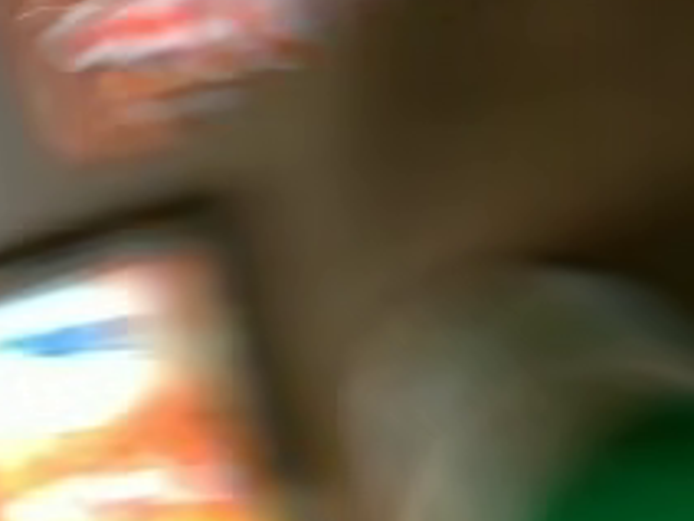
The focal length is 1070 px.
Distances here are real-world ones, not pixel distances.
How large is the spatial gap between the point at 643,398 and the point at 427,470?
0.051 metres

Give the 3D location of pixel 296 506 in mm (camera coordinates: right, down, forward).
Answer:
(-11, 55, 241)

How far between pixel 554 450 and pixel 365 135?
7.6 cm

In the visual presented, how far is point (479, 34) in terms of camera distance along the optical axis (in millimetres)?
211

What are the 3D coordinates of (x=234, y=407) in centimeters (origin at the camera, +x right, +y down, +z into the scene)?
(-2.4, 3.1, 22.9)

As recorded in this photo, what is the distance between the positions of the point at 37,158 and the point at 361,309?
0.240ft

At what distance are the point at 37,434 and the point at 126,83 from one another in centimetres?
7.6

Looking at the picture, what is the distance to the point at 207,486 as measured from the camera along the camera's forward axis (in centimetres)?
23.4

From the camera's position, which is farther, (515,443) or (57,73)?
(57,73)

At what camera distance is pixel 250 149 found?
211mm

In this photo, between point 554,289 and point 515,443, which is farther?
point 554,289

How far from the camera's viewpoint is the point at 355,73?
209 mm

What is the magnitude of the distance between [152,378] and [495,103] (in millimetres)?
91

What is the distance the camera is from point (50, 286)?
21.4 cm

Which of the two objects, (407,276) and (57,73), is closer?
(57,73)

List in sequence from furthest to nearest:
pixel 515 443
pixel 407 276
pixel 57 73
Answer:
1. pixel 407 276
2. pixel 57 73
3. pixel 515 443

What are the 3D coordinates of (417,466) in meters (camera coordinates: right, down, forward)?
(0.014, 0.040, 0.210)

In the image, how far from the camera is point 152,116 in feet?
0.674

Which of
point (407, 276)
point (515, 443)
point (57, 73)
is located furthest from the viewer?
point (407, 276)

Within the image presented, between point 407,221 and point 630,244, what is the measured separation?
0.051m

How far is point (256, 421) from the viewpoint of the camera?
232 mm

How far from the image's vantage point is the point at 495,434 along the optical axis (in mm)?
187

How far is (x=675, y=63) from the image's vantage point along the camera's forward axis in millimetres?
220
